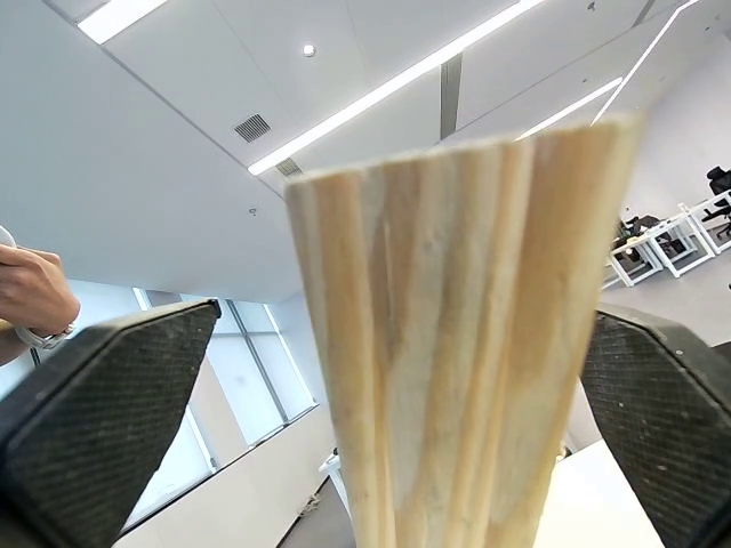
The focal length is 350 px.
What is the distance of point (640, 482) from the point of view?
0.073m

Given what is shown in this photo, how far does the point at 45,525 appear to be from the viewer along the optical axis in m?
0.051

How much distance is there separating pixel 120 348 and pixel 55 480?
2.1 centimetres

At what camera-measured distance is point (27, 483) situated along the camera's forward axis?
0.160 feet

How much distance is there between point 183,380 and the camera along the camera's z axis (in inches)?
3.14

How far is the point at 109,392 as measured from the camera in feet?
0.201

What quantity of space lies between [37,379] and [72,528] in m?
0.025

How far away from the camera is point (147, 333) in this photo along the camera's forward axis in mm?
69

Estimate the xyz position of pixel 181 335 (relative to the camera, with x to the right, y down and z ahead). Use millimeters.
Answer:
(-45, 10, 79)

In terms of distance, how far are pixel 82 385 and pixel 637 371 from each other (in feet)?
0.319

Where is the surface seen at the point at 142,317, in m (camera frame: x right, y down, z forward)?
(-0.049, 0.006, 0.071)

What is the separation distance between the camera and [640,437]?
6.8 centimetres

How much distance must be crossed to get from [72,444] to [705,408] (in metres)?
0.100

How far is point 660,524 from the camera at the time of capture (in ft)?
0.210

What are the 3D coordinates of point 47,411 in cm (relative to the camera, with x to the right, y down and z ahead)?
(-5.0, 1.8, 5.2)

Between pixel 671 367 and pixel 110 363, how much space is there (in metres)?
0.096

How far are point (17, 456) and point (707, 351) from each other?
10.8 cm

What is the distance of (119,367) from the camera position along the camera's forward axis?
63 mm
